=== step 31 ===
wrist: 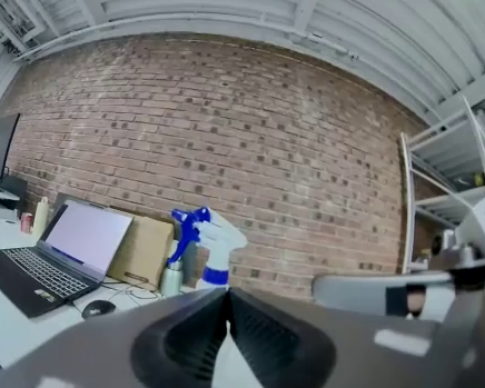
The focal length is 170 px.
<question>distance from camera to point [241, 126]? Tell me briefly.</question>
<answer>The range from the camera to point [241, 126] is 891 mm.</answer>
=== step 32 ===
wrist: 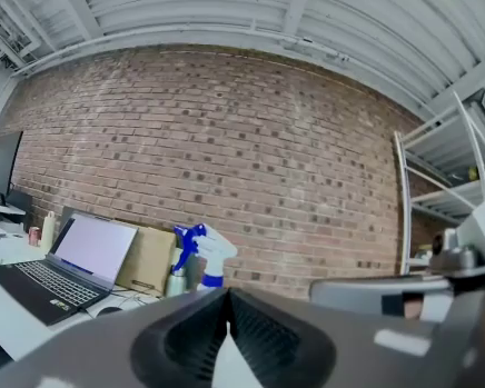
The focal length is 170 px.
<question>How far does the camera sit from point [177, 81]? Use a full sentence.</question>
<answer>From the viewpoint of this photo, point [177, 81] is 981 mm away.</answer>
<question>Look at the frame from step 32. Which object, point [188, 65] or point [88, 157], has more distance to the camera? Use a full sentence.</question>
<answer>Between point [188, 65] and point [88, 157], the greater distance from the camera belongs to point [188, 65].</answer>
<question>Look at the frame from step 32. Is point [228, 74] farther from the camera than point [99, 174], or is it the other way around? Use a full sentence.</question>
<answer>Between point [99, 174] and point [228, 74], the one that lies farther from the camera is point [228, 74].</answer>
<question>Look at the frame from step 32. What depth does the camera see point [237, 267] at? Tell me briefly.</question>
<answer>The camera is separated from point [237, 267] by 774 mm.</answer>
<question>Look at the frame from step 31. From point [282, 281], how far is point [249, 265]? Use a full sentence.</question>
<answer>Taking depth into account, point [282, 281] and point [249, 265] are 188 mm apart.</answer>
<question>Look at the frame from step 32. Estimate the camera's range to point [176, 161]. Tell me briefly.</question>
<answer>The scene depth at point [176, 161] is 855 mm.</answer>
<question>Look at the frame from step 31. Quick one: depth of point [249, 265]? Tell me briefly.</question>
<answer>In camera coordinates, point [249, 265] has a depth of 750 mm.</answer>
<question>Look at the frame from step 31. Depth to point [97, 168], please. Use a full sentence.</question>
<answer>From where the picture was taken, point [97, 168] is about 733 mm away.</answer>
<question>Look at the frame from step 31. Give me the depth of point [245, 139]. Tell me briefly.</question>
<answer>Along the camera's viewing axis, point [245, 139] is 878 mm out.</answer>
